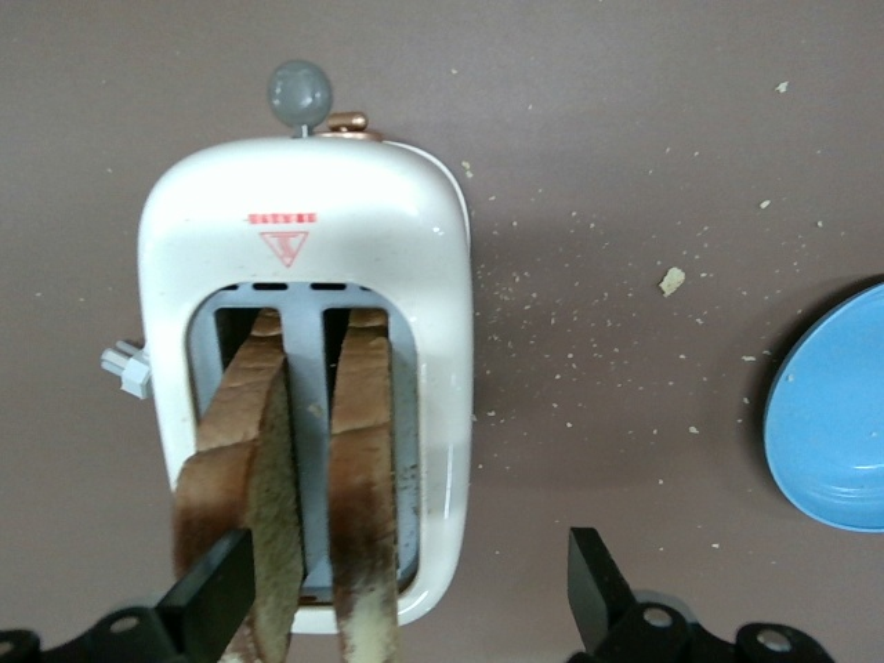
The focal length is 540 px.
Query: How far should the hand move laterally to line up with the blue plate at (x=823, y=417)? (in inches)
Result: Right: 11.2 inches.
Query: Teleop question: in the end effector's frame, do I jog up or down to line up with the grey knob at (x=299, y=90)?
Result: Up.
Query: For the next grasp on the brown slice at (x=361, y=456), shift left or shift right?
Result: Left.
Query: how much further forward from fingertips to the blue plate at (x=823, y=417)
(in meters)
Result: 0.223 meters.
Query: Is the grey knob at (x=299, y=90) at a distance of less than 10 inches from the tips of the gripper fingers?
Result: Yes.
